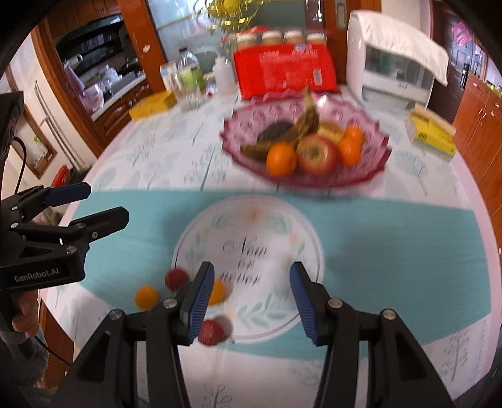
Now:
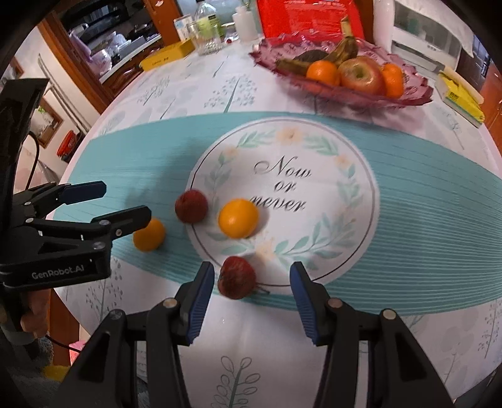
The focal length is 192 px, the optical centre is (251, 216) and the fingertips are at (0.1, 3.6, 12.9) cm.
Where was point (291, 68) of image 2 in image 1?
[252, 155]
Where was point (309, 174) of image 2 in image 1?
[266, 253]
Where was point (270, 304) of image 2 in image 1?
[236, 350]
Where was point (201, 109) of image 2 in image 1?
[181, 183]
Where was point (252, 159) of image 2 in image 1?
[221, 240]
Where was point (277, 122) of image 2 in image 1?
[243, 202]
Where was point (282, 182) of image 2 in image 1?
[244, 260]
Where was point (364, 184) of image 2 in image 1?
[311, 258]
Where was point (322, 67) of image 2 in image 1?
[279, 151]
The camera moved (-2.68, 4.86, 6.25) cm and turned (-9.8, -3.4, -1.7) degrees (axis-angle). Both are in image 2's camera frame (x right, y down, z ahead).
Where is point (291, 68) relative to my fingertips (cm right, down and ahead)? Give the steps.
Same point in image 1: (252, 155)
Lens distortion: too large to triangulate
Depth by eye ≈ 17.7 cm
Right of the camera ≈ 4.7 cm
Down from the camera ≈ -17.7 cm
Offset = (right, down, depth) − fingertips = (4.7, -17.7, 17.7) − (0.1, 3.6, 12.9) = (4.6, -21.3, 4.8) cm
Between the fingers? no
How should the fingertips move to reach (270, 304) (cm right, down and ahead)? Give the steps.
Same point in image 1: (236, 350)
Lens distortion: too large to triangulate
Depth by eye ≈ 14.7 cm
Right of the camera ≈ 1.5 cm
Down from the camera ≈ 7.3 cm
Offset = (right, down, depth) − fingertips = (1.5, 7.3, 14.7) − (0.1, 3.6, 12.9) = (1.4, 3.7, 1.8) cm
Between the fingers? no
